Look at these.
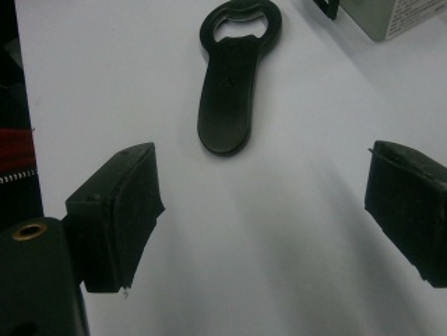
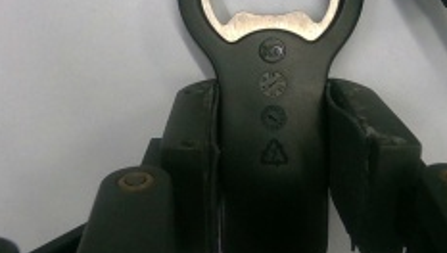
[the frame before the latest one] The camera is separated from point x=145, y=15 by 20.1 centimeters.
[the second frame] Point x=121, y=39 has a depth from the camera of 11.1 centimeters.
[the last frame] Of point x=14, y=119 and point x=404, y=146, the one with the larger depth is point x=14, y=119.
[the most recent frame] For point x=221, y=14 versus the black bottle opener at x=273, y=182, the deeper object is point x=221, y=14.
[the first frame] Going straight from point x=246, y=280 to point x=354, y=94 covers 9.6 centimeters.
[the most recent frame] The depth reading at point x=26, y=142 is 11.2 centimeters.
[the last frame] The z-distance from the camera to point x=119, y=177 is 7.3 centimeters.
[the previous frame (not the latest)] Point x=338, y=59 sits 14.7 centimeters from the camera.
